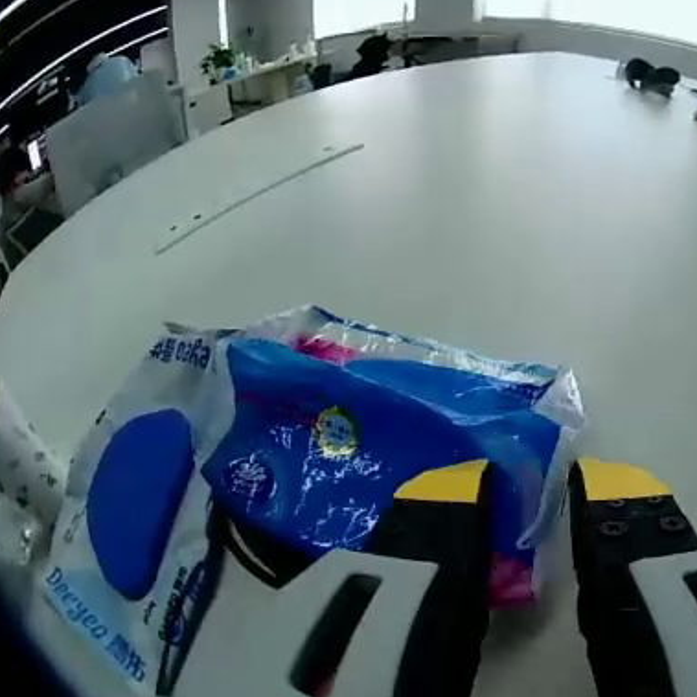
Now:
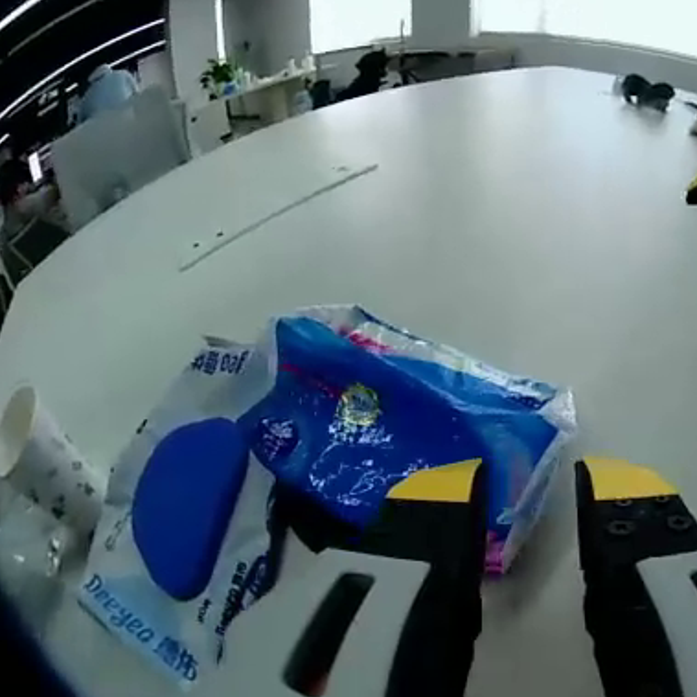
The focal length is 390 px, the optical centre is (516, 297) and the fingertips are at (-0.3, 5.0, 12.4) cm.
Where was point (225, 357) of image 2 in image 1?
[180, 345]
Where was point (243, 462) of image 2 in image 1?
[189, 457]
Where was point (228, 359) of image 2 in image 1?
[183, 347]
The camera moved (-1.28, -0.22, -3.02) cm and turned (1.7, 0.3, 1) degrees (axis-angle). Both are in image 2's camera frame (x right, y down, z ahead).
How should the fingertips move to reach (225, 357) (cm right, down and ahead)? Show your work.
Match in image 1: (180, 345)
Lens distortion: too large to triangulate
Estimated depth ~ 19.3 cm
Right of the camera ~ -18.4 cm
Down from the camera ~ 3.8 cm
From the fingertips = (right, down, depth) - fingertips = (-18.4, 3.8, 19.3) - (-0.3, 5.0, 12.4) = (-18.1, -1.2, 6.9) cm
Between the fingers? no
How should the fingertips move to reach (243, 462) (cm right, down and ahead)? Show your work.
Match in image 1: (189, 457)
Lens distortion: too large to triangulate
Estimated depth ~ 15.2 cm
Right of the camera ~ -14.2 cm
Down from the camera ~ 8.6 cm
From the fingertips = (right, down, depth) - fingertips = (-14.2, 8.6, 15.2) - (-0.3, 5.0, 12.4) = (-13.9, 3.6, 2.8) cm
Between the fingers? no
